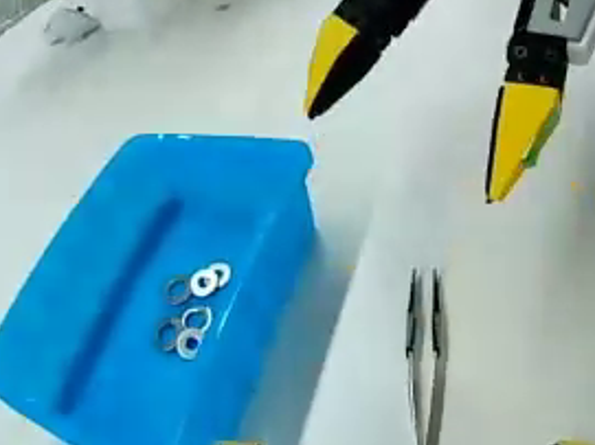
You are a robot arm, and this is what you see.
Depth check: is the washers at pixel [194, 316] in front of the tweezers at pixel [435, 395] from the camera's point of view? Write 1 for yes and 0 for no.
0
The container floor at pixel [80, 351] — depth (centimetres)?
About 22.8 cm.
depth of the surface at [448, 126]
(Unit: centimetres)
Close to 29.9 cm.
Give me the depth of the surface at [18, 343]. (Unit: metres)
0.194 m from the camera.
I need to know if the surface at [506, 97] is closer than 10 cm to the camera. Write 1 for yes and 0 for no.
0
